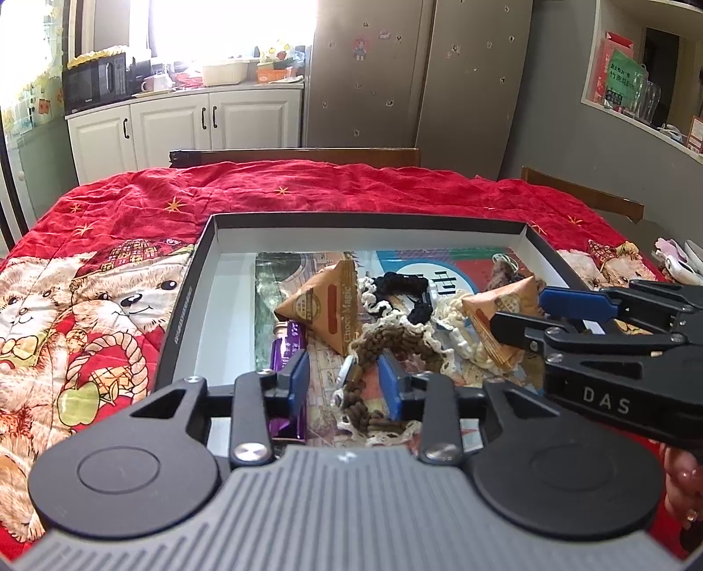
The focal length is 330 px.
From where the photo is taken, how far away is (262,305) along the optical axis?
9.08 inches

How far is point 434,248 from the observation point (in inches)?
11.99

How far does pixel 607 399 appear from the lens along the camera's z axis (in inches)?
3.18

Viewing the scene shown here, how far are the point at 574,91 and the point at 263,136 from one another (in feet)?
4.70

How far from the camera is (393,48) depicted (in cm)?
99.6

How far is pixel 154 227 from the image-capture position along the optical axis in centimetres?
30.8

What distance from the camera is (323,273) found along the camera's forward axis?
200 millimetres

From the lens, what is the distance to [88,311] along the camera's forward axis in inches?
8.20

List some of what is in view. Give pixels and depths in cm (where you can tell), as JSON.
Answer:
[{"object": "brown beaded strand", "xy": [360, 386]}, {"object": "shallow black-rimmed box", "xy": [184, 307], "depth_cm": 18.6}, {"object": "red teddy-bear cloth", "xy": [110, 264], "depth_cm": 25.4}, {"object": "black crocheted band", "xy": [404, 290]}, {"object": "brown triangular packet", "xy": [330, 307], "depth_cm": 19.8}, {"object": "purple wrapper", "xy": [288, 347]}]

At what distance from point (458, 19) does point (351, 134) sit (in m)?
0.67

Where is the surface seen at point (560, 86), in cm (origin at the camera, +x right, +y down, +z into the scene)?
(87.6, -79.6, 96.0)

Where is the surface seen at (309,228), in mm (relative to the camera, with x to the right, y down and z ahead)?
(-33, -44, 278)

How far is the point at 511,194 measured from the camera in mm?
475

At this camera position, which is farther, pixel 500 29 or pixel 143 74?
pixel 143 74

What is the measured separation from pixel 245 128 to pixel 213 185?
124.8cm

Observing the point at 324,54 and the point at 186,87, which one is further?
the point at 186,87

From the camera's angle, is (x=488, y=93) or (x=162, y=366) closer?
(x=162, y=366)

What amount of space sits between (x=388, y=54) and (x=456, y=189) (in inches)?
35.91
